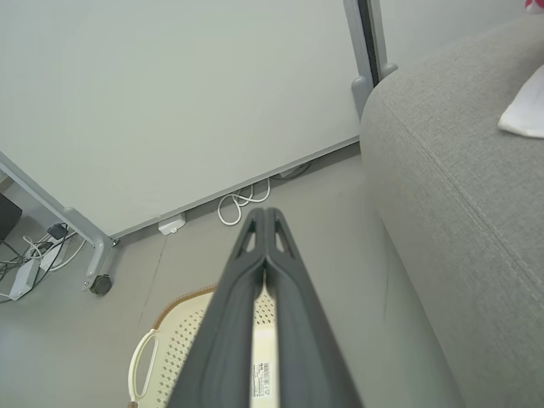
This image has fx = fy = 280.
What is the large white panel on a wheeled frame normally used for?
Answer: It looks like a mobile whiteboard, which is normally used for writing and drawing with markers.
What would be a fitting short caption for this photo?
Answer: Gripper above a laundry basket beside a sofa
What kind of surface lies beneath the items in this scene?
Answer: They are on a smooth, plain grey floor.
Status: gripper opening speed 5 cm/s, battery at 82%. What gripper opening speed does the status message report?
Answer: The status message reports a gripper opening speed of 5 cm/s.
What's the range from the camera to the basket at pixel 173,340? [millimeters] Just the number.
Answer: 526
